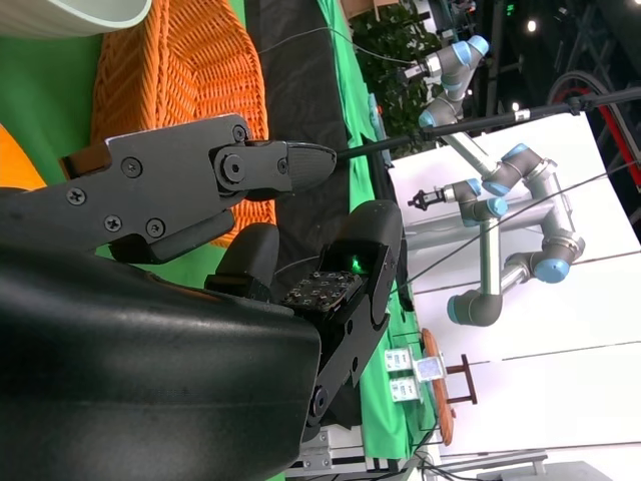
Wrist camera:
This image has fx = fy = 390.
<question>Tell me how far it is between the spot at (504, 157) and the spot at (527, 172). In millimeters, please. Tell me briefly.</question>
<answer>Measured point to point, the spot at (504, 157) and the spot at (527, 172) are 121 millimeters apart.</answer>
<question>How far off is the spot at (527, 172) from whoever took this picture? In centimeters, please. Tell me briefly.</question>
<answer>In camera coordinates, the spot at (527, 172) has a depth of 169.6 centimeters.</answer>
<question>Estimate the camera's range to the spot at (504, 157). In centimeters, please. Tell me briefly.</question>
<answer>From the lens, the spot at (504, 157) is about 175.0 centimeters away.</answer>
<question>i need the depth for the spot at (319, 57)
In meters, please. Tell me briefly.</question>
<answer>From the lens, the spot at (319, 57) is about 1.098 meters away.</answer>
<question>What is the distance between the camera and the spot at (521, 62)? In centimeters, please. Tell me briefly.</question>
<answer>The spot at (521, 62) is at a depth of 552.8 centimeters.</answer>
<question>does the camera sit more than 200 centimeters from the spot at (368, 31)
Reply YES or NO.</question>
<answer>YES</answer>
